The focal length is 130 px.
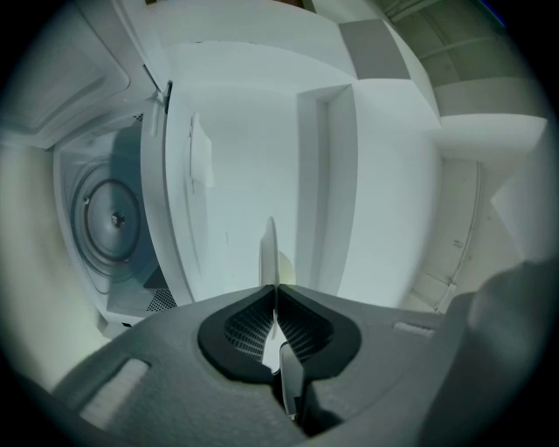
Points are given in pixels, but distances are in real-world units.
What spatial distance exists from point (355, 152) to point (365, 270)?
0.55 meters

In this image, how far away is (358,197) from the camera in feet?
1.40

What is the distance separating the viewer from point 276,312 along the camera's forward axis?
99 millimetres

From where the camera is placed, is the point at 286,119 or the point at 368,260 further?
the point at 368,260

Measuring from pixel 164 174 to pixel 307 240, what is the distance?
570 millimetres

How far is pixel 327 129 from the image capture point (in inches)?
19.38

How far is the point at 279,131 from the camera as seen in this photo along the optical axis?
0.44 metres

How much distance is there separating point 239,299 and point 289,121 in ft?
1.88

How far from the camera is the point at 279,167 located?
478mm

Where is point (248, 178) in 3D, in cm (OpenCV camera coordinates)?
(-10.6, -15.1, 45.3)

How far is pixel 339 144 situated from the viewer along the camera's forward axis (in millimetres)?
458

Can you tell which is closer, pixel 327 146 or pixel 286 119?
pixel 286 119

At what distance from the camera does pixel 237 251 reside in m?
0.51

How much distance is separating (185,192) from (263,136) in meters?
0.39

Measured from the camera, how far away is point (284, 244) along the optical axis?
566 mm

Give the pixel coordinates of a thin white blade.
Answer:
(269, 248)

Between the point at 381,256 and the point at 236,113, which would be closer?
the point at 236,113

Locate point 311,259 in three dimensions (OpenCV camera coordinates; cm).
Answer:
(16.8, 19.8, 63.7)
